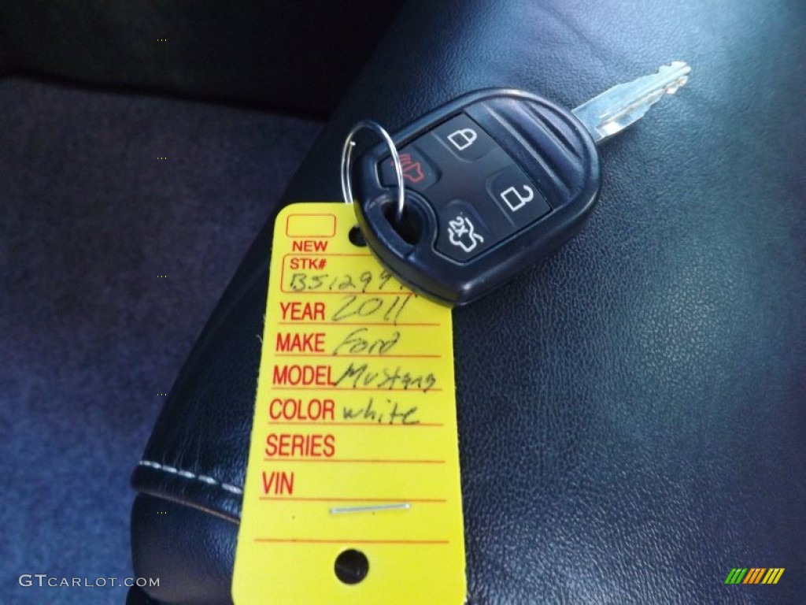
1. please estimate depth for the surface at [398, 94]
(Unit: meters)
0.242 m
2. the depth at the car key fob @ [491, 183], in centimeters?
21.0 cm
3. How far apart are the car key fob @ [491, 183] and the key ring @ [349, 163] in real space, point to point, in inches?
1.3 in
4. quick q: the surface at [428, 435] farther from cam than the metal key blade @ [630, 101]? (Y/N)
N
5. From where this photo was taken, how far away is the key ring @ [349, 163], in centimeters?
22.4 cm
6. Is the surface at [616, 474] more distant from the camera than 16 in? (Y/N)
N
